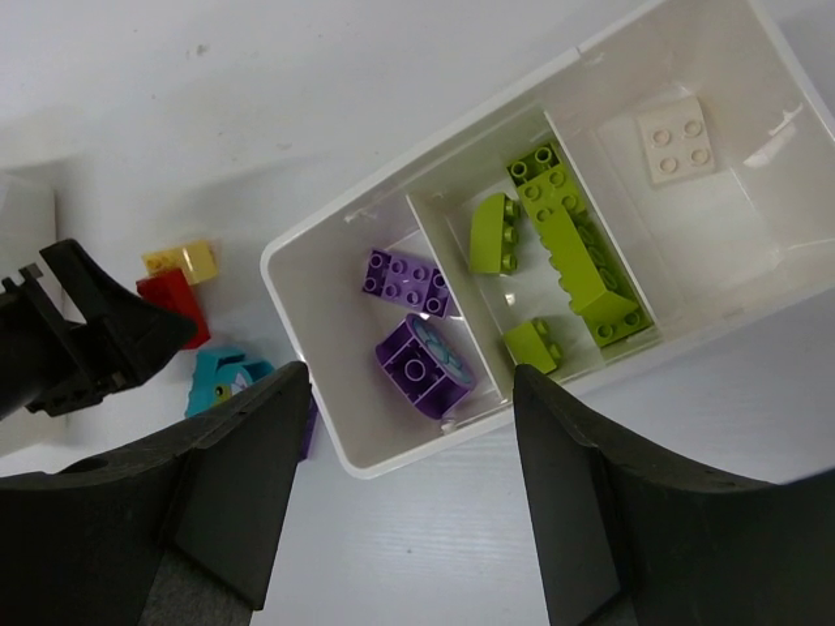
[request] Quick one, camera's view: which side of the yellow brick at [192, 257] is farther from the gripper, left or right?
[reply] Left
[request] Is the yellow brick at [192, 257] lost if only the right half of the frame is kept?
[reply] Yes
